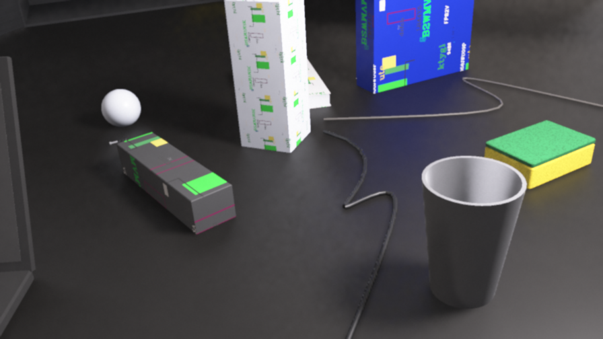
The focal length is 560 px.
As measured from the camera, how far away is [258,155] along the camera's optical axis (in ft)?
2.46

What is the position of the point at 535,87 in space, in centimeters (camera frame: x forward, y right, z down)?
(91.1, 38.0, -13.3)

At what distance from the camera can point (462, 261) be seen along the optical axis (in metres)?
0.45

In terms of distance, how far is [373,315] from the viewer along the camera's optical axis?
474 mm

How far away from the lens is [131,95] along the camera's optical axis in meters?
0.84

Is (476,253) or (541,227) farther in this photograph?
(541,227)

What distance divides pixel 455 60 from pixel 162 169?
1.908 ft

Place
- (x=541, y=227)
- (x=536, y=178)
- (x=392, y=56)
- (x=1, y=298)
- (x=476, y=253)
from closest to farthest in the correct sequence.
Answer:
(x=476, y=253) < (x=1, y=298) < (x=541, y=227) < (x=536, y=178) < (x=392, y=56)

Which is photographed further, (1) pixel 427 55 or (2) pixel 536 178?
(1) pixel 427 55

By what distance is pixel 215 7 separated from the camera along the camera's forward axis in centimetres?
159.5

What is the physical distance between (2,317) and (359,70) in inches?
25.79

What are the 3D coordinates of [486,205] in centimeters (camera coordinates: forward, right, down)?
(41.2, 13.6, 2.6)

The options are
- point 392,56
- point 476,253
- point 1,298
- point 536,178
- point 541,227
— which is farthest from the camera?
point 392,56

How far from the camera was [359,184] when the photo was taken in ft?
2.16

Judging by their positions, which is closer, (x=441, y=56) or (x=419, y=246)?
(x=419, y=246)

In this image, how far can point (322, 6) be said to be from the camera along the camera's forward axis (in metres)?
1.52

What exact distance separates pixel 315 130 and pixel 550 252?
14.88 inches

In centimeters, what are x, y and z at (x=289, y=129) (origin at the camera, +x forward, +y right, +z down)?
(73.5, -1.6, -5.2)

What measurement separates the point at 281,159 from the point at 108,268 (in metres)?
0.27

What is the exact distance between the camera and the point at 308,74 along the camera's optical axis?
3.172 feet

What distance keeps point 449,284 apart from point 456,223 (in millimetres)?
66

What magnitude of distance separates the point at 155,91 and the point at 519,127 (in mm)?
608

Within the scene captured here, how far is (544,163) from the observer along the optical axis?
0.63 meters
